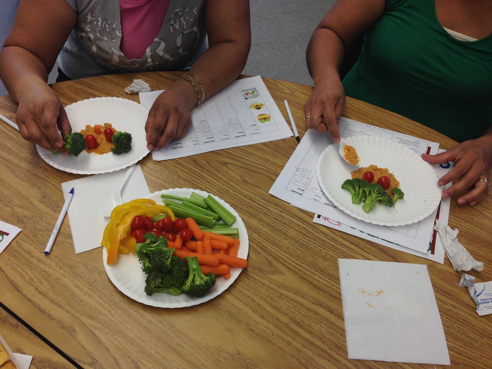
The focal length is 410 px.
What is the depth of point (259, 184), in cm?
75.4
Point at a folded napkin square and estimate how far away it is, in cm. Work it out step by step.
Pixel: (96, 201)
Edge pixels: (55, 248), (136, 165)
Apparent span = sqrt((136 - 55)^2 + (248 - 165)^2) = 116 px
Physical span: about 19.4 cm
Distance = focal length * physical span / apparent span = 410 * 19.4 / 116 = 68.6 cm
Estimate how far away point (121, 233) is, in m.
0.613
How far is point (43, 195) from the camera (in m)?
0.693
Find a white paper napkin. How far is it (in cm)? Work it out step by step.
Pixel: (390, 313)
Edge pixels: (340, 259), (441, 364)
Apparent span = sqrt((441 - 340)^2 + (364 - 259)^2) = 146 px
Physical span: about 21.9 cm
Distance = focal length * physical span / apparent span = 410 * 21.9 / 146 = 61.5 cm
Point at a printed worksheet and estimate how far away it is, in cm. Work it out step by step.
Pixel: (319, 203)
Edge pixels: (288, 162), (432, 222)
Apparent span = sqrt((432 - 288)^2 + (222 - 162)^2) = 156 px
Physical span: about 29.0 cm
Distance = focal length * physical span / apparent span = 410 * 29.0 / 156 = 76.2 cm
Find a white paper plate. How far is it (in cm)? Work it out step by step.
Pixel: (137, 277)
Edge pixels: (118, 289), (246, 231)
Apparent span = sqrt((246 - 118)^2 + (289 - 231)^2) = 141 px
Physical span: about 20.8 cm
Distance = focal length * physical span / apparent span = 410 * 20.8 / 141 = 60.5 cm
